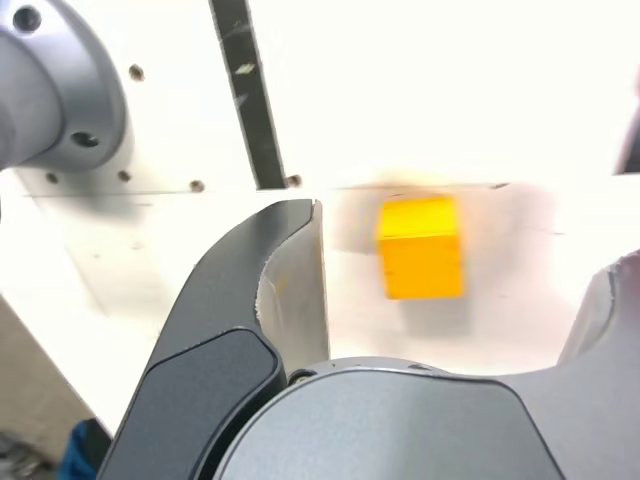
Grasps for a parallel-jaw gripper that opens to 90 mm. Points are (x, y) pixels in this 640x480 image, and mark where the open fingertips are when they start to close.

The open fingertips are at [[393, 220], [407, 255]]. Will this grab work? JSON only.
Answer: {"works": false, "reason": "too_narrow"}

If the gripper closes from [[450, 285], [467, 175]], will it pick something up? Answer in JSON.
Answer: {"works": true}

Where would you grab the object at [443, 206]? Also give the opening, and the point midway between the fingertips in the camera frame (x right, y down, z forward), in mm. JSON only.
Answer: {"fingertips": [[366, 241], [477, 231]], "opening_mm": 62, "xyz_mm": [59, -2, 223]}

